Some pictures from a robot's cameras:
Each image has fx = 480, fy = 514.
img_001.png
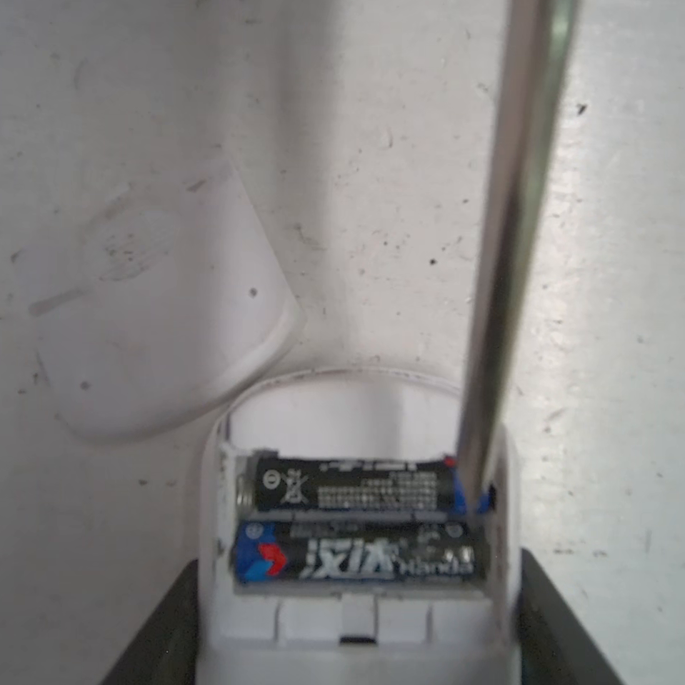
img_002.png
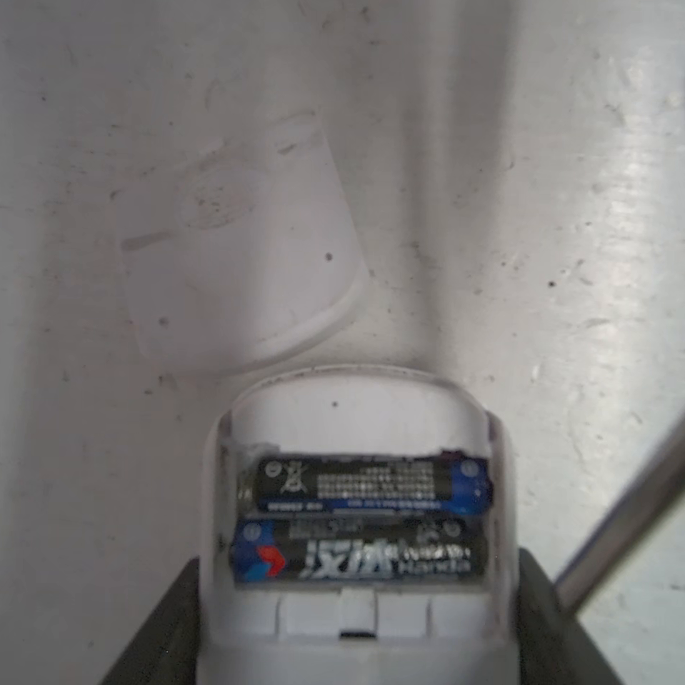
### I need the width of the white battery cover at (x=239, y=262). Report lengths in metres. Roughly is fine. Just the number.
0.05

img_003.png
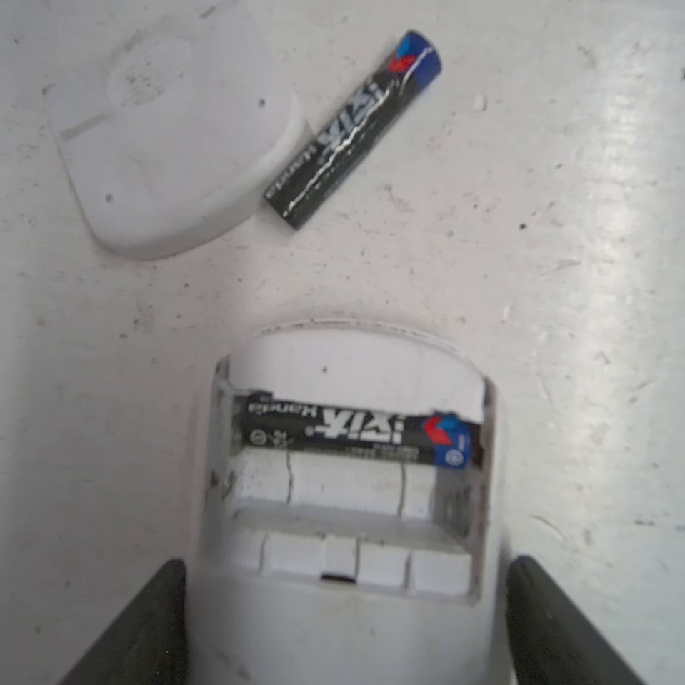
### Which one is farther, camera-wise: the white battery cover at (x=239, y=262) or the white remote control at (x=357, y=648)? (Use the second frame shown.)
white battery cover

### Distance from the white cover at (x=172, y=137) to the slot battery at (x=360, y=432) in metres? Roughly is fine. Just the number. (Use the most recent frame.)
0.07

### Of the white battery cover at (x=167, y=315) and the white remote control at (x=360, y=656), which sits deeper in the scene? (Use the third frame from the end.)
white battery cover

